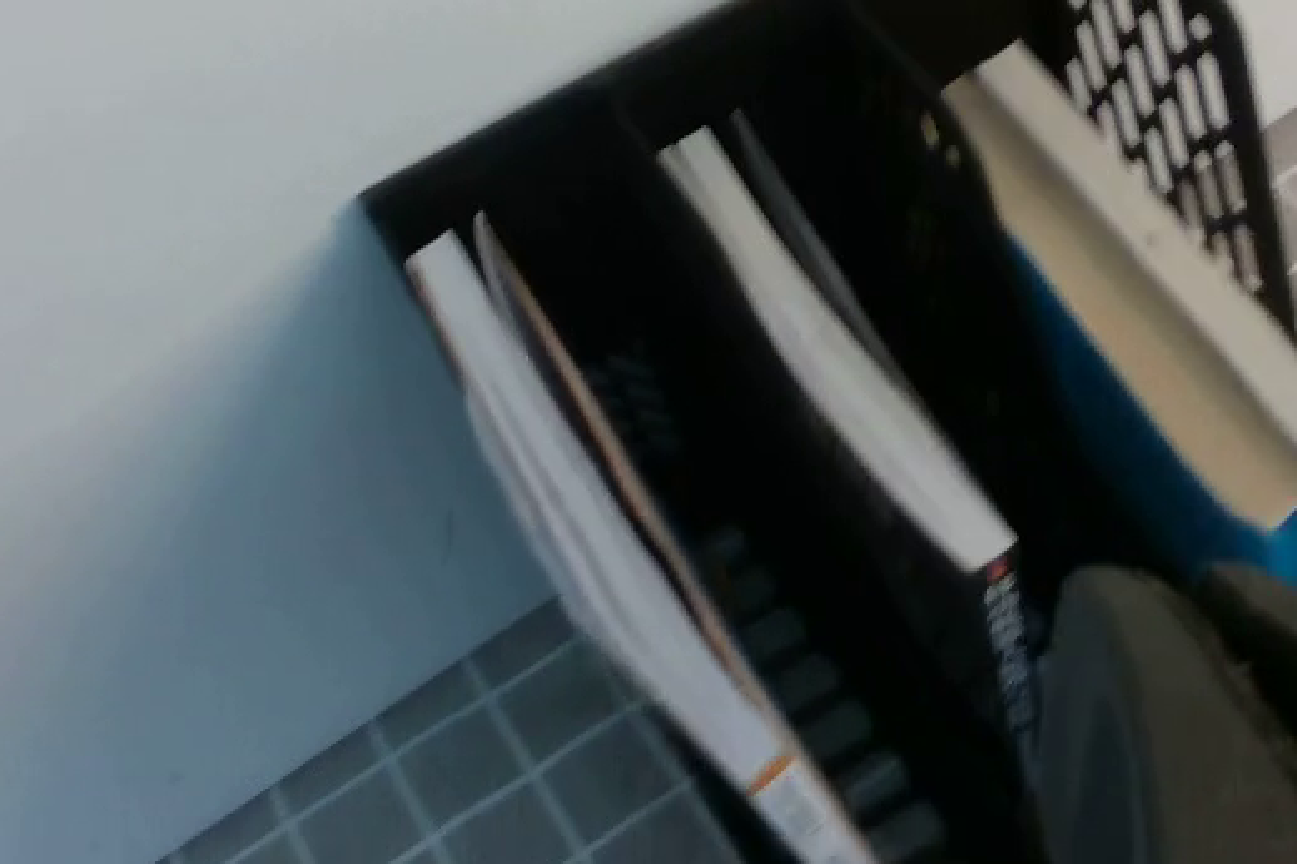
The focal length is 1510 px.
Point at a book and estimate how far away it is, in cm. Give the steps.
Location: (1205, 469)
Edges: (1055, 369), (1242, 296)
Span in the image = sqrt((1242 - 1055)**2 + (369 - 296)**2) = 201 px
True span ~ 6.3 cm
Depth = focal length * true span / span in the image = 1510 * 6.3 / 201 = 47.3 cm
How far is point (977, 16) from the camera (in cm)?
57.8
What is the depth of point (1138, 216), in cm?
49.5
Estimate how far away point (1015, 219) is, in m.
0.52
